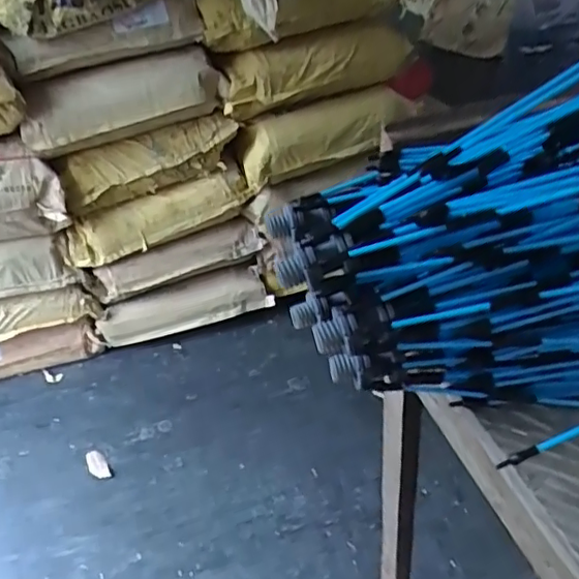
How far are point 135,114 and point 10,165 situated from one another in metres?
0.262

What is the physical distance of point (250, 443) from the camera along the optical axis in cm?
123.6

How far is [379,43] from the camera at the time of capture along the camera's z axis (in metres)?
1.310

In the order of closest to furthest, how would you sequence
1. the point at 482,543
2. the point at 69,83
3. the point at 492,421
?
the point at 492,421, the point at 482,543, the point at 69,83

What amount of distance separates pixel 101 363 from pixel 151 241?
325 mm

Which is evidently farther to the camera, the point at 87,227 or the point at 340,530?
the point at 87,227

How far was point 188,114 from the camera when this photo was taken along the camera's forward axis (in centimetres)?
127.0

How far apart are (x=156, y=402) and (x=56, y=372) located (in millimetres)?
274

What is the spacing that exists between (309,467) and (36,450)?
58.1 cm

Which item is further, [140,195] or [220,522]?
[140,195]

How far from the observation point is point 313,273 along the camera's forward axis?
269 millimetres

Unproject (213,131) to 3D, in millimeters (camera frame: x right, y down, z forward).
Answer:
(-163, -338, 1290)

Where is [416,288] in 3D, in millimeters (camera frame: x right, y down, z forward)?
(57, 0, 273)

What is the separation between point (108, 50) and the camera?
1181mm

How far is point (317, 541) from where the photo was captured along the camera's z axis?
104.9 centimetres

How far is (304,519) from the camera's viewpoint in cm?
108.5

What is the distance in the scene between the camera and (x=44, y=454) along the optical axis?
4.130ft

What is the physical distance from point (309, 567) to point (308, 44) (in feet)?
3.418

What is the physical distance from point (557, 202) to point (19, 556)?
44.77 inches

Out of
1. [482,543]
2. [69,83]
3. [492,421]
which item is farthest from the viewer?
[69,83]

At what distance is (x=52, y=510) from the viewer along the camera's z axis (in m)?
1.159

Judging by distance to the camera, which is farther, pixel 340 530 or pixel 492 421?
pixel 340 530

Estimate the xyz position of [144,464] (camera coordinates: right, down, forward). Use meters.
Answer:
(-0.291, 0.351, 1.204)
